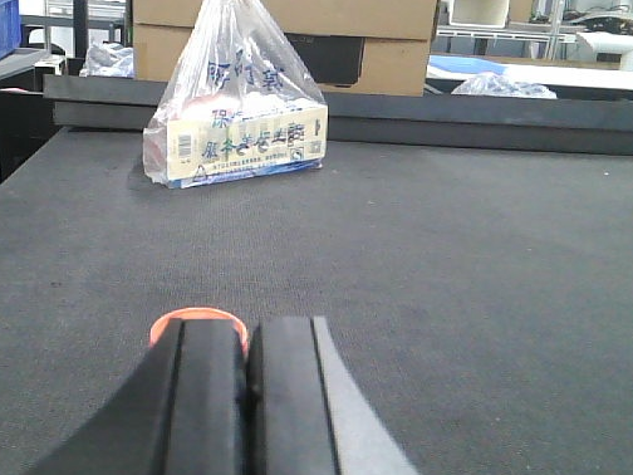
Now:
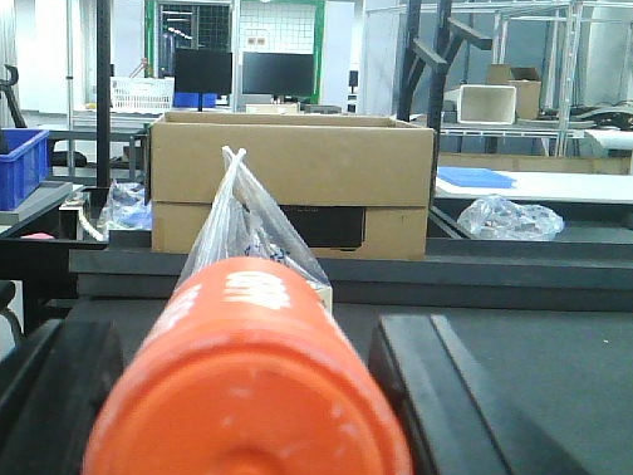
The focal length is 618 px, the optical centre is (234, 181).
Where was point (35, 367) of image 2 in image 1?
on the gripper
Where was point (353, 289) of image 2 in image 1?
[348, 126]
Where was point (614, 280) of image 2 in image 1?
[617, 121]
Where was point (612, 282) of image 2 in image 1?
[614, 123]
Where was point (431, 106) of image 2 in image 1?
out of view
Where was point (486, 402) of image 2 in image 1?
on the gripper
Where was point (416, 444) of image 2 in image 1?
on the gripper
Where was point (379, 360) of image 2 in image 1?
on the gripper
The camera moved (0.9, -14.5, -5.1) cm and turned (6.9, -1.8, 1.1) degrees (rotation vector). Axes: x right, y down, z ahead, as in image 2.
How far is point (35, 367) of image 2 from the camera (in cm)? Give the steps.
In image 1: it moves with the camera, so can't triangulate
Depth ≈ 8.9 cm
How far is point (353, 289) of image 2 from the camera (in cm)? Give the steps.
In image 1: (348, 126)
Lens distortion: small
With the camera's turn undone = (348, 126) rotated by (-6.9, 1.8, -1.1) degrees = (367, 198)
Parallax in y = 198 - 289 = -91 px
Pixels from centre = 198 - 181 = 17 px
Depth = (focal length · move down - pixels from centre · move ahead) / parallax = (618 · (-14.5) - 17 · (-5.1)) / (-91) = (-8961 - (-86.7)) / (-91) = -8874.3 / (-91) = 97.5 cm
